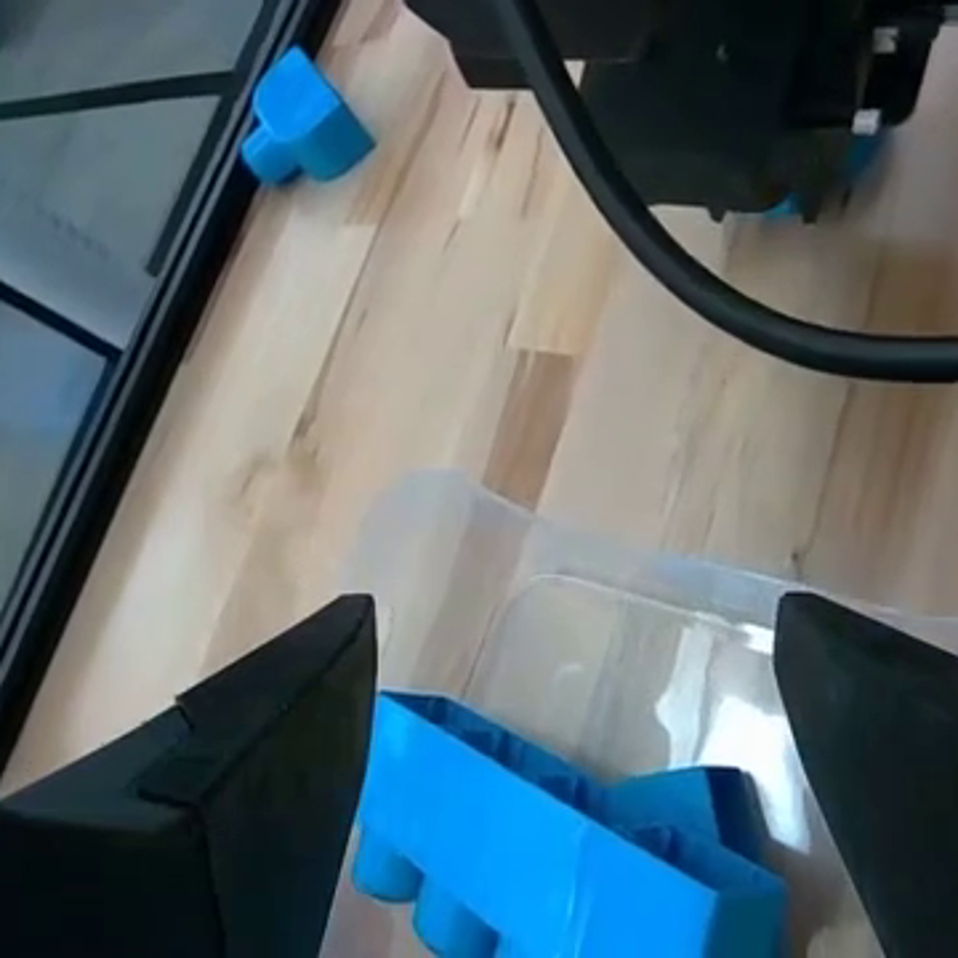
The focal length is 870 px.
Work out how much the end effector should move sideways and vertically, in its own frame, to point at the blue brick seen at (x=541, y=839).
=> 1 mm right / 98 mm down
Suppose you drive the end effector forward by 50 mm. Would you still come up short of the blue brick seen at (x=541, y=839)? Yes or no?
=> Yes
